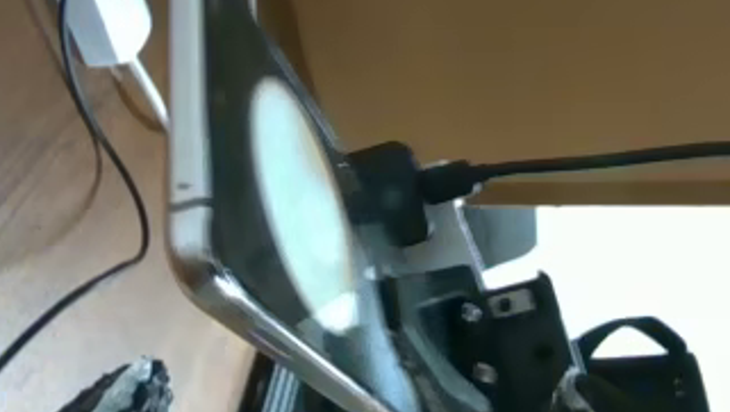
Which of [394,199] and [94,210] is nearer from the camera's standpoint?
[394,199]

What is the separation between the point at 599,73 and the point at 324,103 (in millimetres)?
335

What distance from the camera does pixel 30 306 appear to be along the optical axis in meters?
0.400

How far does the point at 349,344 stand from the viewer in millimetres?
153

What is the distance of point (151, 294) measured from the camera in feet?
1.721

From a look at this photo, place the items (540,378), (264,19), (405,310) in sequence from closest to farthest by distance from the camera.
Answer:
(405,310) < (540,378) < (264,19)

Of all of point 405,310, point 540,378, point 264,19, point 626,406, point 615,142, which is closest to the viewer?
point 626,406

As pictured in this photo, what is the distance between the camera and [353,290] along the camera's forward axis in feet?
0.561

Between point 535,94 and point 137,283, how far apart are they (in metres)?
0.530

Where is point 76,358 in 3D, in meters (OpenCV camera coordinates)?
(-0.168, 0.088, 0.439)

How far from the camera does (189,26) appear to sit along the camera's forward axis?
0.386 ft

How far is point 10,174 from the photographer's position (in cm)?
38.8

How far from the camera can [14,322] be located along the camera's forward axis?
38.8 cm

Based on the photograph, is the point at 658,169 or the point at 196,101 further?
the point at 658,169

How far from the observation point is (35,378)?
403 mm

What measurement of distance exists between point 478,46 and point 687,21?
22.4cm

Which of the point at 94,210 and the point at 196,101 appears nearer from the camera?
the point at 196,101

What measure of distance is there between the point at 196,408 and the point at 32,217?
0.783 ft

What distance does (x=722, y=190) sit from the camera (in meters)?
0.880

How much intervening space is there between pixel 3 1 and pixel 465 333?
30.2cm

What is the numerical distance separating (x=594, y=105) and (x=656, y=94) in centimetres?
6.8

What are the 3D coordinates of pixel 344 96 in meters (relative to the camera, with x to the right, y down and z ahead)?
(-0.025, -0.137, 0.917)

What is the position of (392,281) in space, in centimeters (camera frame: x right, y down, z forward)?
(0.8, 2.1, 21.0)
